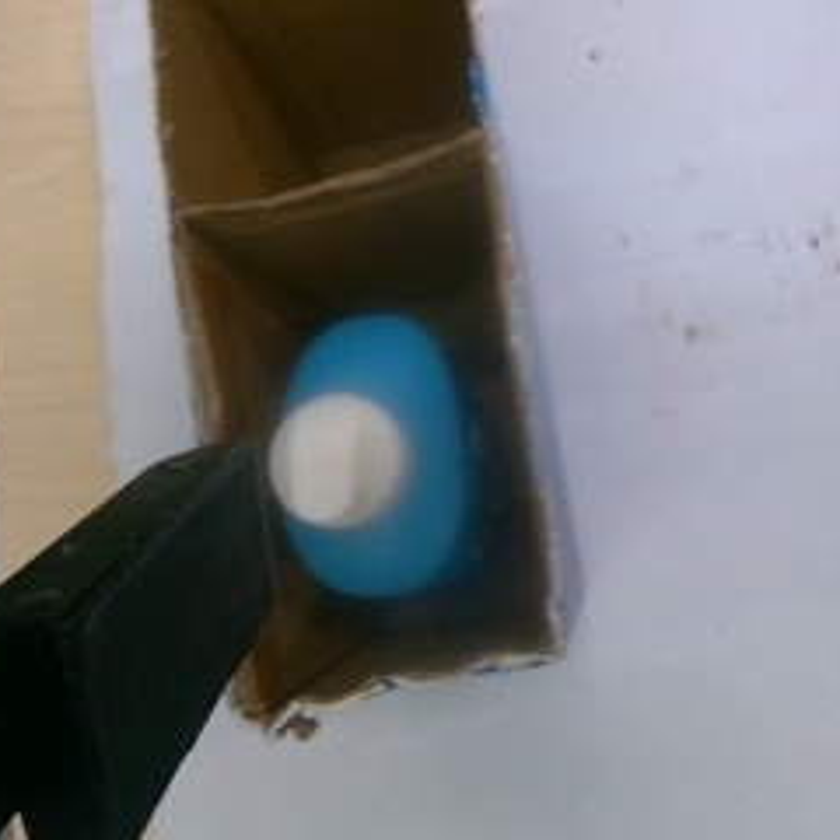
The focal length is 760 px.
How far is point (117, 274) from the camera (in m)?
0.415
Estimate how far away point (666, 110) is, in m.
0.388
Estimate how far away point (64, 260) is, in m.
0.426
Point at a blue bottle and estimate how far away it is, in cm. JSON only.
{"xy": [372, 477], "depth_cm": 17.9}
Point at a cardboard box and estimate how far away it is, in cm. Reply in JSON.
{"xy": [271, 113], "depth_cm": 32.7}
